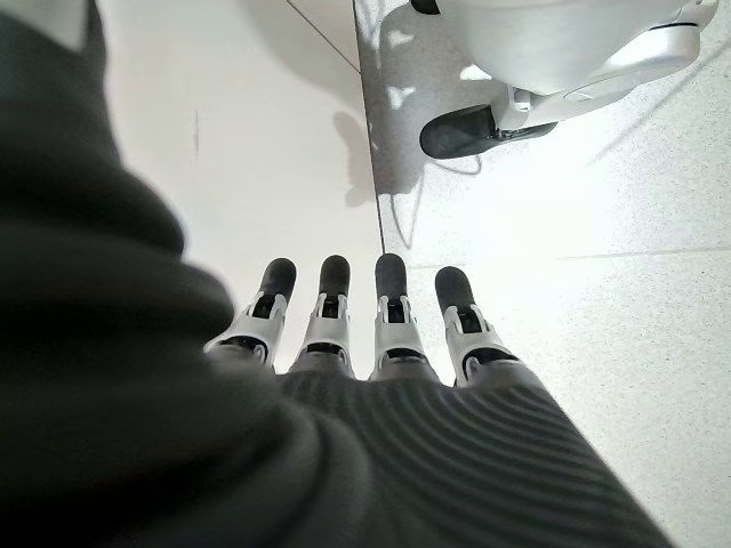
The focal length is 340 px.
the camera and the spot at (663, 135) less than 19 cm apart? No
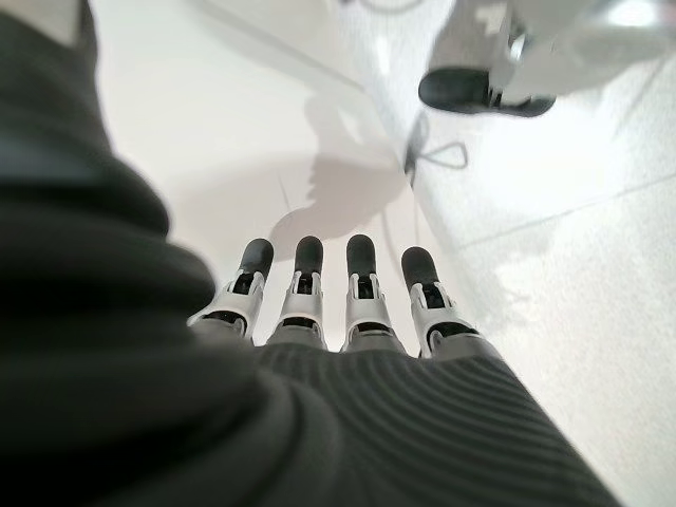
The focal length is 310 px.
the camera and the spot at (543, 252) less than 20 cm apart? No
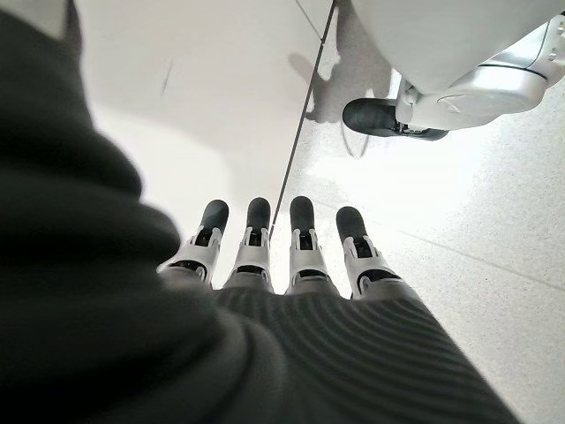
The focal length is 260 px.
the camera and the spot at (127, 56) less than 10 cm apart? No
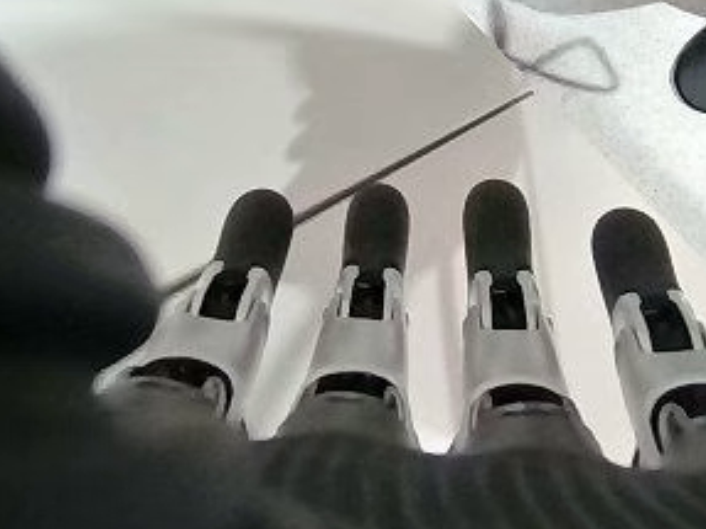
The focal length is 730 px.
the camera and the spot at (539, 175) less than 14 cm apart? No
